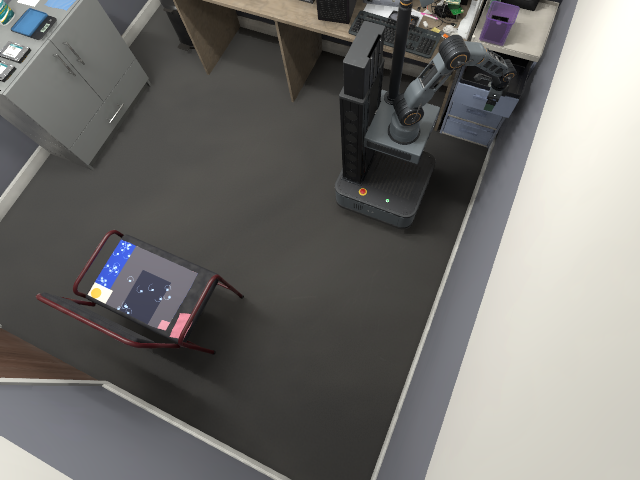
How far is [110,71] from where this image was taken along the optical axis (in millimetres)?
2680

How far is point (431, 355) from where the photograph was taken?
5.933 ft

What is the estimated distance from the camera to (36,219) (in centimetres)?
277.2

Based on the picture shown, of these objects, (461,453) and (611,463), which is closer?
(611,463)

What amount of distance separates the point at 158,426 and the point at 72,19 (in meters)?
2.289

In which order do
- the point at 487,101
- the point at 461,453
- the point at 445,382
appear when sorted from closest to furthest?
the point at 461,453 < the point at 445,382 < the point at 487,101

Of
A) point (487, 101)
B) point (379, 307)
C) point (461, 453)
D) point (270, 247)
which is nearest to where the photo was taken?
point (461, 453)

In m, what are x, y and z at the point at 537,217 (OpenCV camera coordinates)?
(0.546, -0.056, 1.017)

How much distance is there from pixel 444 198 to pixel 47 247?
8.629ft

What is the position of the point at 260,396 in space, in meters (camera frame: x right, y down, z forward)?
(-0.334, 0.877, 2.272)

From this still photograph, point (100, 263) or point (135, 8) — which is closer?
point (100, 263)

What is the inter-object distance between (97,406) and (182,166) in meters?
1.597

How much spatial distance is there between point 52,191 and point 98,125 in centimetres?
58.1

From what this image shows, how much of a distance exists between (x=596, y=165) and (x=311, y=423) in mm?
1921

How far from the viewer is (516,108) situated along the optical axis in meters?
2.220

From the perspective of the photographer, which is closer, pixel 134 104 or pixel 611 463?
pixel 611 463

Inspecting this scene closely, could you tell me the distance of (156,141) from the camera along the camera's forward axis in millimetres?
2919

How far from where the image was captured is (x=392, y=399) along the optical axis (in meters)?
2.215

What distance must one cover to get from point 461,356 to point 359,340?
1137 millimetres

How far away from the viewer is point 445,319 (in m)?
1.813

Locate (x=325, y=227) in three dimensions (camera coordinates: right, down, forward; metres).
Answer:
(0.035, -0.080, 2.592)

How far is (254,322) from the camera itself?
7.930 ft

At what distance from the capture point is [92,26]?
8.011 feet
